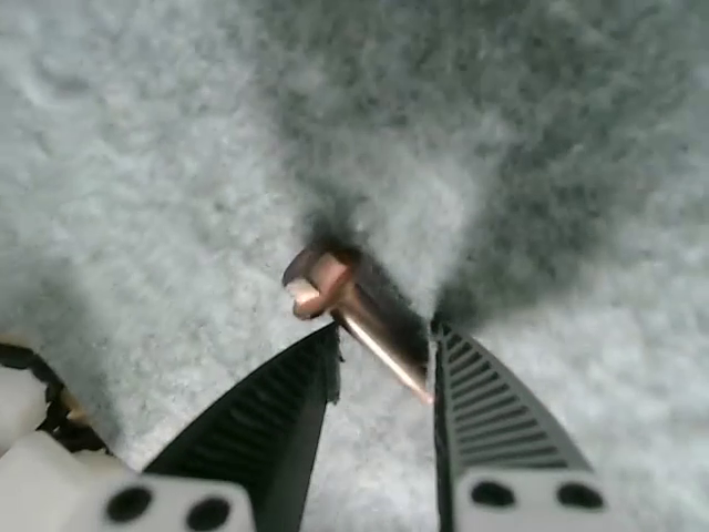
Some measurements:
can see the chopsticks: NO
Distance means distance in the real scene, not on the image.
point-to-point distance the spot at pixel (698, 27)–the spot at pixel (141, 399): 7.6 inches
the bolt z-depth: 4.7 inches
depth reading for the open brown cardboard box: open brown cardboard box not found
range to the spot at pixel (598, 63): 3.5 inches
